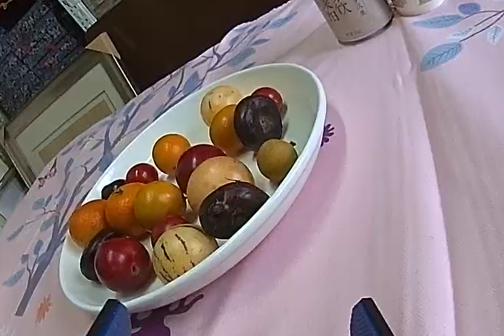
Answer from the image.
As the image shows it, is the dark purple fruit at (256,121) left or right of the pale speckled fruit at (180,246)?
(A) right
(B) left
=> A
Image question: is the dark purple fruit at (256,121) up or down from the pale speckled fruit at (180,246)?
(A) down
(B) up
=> B
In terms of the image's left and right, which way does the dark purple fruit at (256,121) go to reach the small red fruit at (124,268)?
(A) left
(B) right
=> A
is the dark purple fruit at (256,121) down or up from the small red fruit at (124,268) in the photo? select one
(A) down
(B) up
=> B
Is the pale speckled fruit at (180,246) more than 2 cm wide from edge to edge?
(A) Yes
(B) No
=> A
